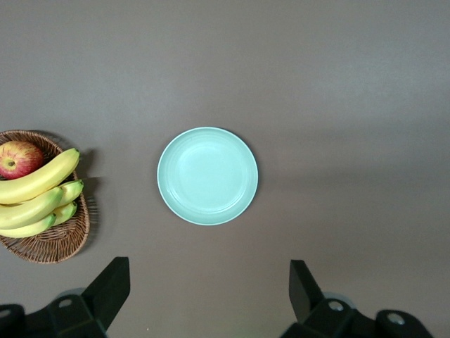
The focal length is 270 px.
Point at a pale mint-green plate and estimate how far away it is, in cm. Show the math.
Location: (207, 167)
Opposite edges: (157, 176), (257, 176)
Span in the image = 257 − 157 = 100 px
True span ≈ 19.8 cm
Distance from the camera = focal length × true span ÷ span in the image = 270 × 19.8 ÷ 100 = 53.5 cm
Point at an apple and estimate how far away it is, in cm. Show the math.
Location: (21, 158)
Opposite edges: (21, 141), (21, 176)
Span in the image = 176 − 141 = 35 px
True span ≈ 6.4 cm
Distance from the camera = focal length × true span ÷ span in the image = 270 × 6.4 ÷ 35 = 49.4 cm
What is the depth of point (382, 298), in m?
0.614
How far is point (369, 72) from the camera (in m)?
0.520
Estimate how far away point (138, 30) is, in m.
0.506
